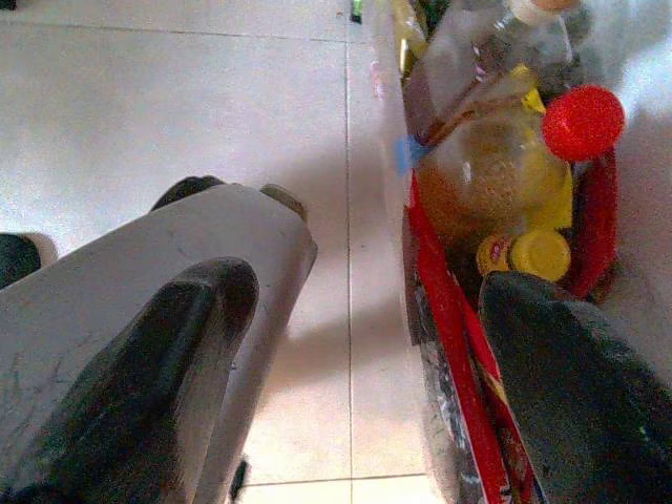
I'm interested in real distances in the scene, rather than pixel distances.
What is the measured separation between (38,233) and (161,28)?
0.313 metres

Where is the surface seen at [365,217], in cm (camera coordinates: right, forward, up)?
(4.1, 58.8, 4.0)

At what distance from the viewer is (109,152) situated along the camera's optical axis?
55.6cm

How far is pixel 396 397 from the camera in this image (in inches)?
23.77

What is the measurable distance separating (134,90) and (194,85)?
78 millimetres

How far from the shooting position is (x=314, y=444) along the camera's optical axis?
0.600 metres

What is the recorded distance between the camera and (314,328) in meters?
0.592

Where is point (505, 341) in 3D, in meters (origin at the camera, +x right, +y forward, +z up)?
(0.037, 0.092, -0.021)

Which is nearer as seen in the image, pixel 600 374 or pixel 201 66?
pixel 600 374

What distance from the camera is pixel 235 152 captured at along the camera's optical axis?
571mm

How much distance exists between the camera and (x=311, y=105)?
1.902 ft

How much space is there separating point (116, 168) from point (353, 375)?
0.425 m

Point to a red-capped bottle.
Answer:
(583, 120)

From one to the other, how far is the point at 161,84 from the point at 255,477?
55.3 centimetres

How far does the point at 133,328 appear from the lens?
69mm

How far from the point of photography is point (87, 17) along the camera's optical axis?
22.01 inches

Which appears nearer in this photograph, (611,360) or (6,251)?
(611,360)

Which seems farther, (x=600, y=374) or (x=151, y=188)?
(x=151, y=188)
